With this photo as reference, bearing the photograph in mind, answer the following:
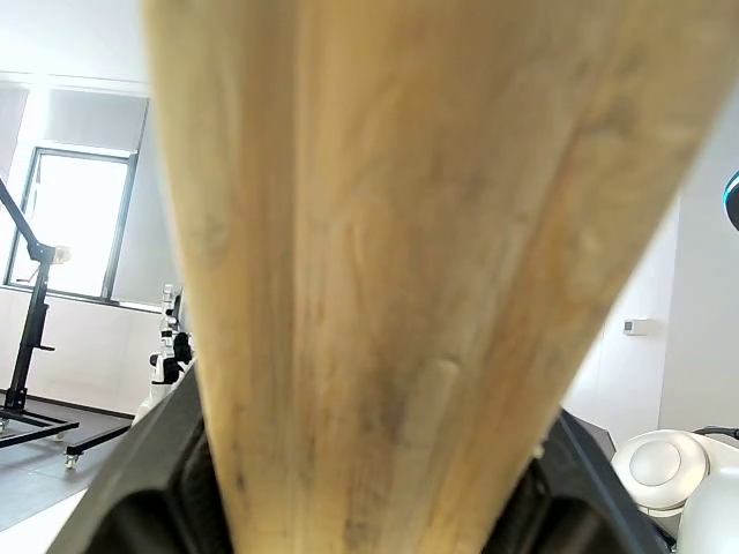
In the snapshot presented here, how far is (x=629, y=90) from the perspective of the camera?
35 millimetres

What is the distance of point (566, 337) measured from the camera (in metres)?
0.04

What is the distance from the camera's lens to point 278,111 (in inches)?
1.42

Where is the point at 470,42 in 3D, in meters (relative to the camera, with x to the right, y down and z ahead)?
(0.010, -0.025, 0.033)

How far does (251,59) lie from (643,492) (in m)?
0.36

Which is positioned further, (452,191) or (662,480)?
(662,480)

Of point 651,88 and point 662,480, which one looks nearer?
point 651,88

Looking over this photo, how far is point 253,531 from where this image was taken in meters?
0.06

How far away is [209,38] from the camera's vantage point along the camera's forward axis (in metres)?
0.03

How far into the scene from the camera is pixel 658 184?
0.04 metres

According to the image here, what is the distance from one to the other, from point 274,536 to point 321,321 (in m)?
0.04

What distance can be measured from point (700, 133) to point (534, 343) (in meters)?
0.03

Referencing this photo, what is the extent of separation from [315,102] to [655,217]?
4.0cm

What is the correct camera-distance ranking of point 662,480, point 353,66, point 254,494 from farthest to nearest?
1. point 662,480
2. point 254,494
3. point 353,66

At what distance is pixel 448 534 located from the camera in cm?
6.0

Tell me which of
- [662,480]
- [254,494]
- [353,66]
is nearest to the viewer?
[353,66]

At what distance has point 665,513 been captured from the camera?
0.25 metres

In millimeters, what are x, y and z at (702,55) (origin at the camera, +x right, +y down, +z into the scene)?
(33, -24, 34)

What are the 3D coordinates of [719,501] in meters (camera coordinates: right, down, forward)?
(0.218, 0.124, 0.212)

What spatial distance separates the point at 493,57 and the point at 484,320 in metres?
0.03

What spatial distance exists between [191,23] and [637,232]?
0.05 metres

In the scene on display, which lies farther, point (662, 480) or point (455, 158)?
point (662, 480)

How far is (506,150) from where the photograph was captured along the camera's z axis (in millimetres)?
37
